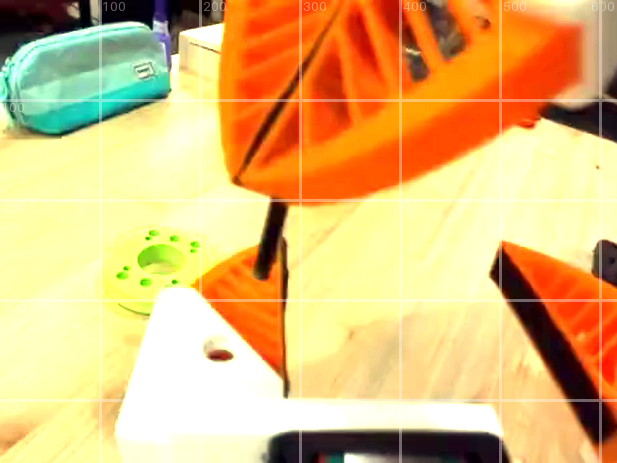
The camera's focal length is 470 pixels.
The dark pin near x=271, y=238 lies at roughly 0.112m from the camera.
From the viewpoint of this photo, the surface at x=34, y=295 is 0.347m away.
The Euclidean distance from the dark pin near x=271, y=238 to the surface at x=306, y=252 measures 0.340m.
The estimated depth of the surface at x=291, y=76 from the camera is 0.121m.
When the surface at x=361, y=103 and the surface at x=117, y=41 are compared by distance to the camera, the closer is the surface at x=361, y=103.
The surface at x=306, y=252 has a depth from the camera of 0.452m.
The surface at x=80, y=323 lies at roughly 0.335m from the camera.
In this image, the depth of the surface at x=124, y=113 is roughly 0.609m.
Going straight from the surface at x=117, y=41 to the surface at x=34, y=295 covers 0.375m.
